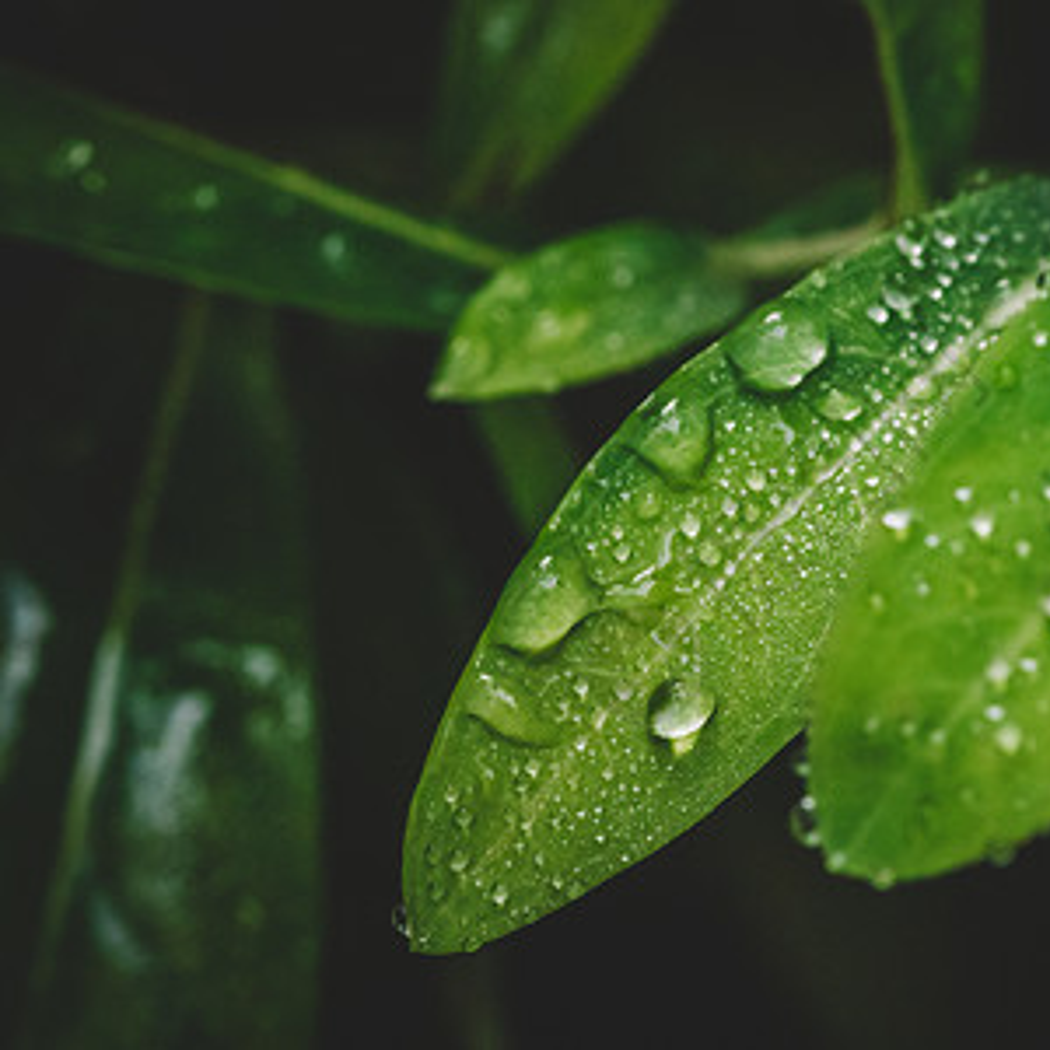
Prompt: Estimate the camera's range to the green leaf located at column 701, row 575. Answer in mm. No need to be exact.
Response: 94 millimeters

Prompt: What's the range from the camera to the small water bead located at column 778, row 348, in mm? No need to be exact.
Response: 98 millimeters

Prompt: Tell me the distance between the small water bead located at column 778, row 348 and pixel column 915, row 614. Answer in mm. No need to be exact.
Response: 23 millimeters

